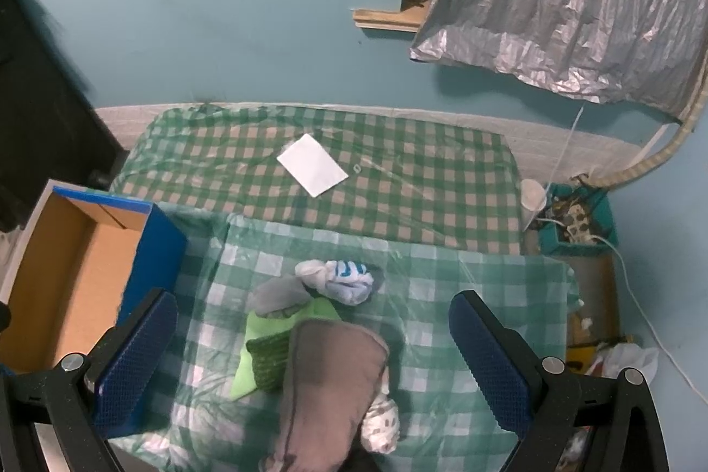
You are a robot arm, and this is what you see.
What's the minimum gripper opening that fits around the white paper?
5 inches
Say the depth of the lime-green cloth @ [260, 327].
16 inches
Depth to the box @ [91, 253], please.
19 inches
What depth would a depth sensor at the camera report for the white paper?
37 inches
